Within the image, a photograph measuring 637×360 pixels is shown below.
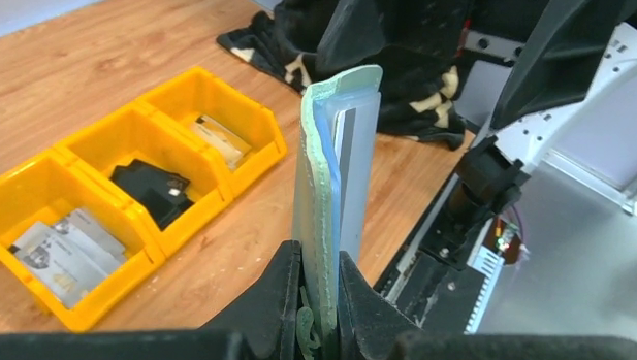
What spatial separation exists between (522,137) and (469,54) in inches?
14.03

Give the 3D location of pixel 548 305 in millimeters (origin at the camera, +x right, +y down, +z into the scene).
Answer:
(330, 180, 624)

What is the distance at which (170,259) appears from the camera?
0.54m

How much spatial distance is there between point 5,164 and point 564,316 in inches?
30.83

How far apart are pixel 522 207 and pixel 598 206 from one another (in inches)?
6.58

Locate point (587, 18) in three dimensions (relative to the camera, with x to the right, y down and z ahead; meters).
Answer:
(0.114, -0.069, 0.189)

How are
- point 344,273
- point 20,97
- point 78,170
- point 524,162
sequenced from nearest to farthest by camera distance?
1. point 344,273
2. point 78,170
3. point 524,162
4. point 20,97

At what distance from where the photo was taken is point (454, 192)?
2.181ft

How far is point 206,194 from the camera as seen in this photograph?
0.56 metres

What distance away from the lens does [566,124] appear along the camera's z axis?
21.16 inches

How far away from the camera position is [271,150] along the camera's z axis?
2.086 ft

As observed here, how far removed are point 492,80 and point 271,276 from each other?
0.87 m

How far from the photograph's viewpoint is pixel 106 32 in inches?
31.01

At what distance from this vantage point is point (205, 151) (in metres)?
0.56

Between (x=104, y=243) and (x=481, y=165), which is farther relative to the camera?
(x=481, y=165)

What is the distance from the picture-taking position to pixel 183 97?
0.66 meters

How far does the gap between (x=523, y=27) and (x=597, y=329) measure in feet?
1.84

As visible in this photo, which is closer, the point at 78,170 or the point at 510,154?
the point at 78,170

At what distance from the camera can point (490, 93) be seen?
2.910ft

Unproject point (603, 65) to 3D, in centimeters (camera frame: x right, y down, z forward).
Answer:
(32.5, -13.1, 50.7)

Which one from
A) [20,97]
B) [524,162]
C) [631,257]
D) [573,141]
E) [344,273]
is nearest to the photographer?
[344,273]

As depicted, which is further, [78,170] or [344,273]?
[78,170]

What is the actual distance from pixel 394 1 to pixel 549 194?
66.2 centimetres
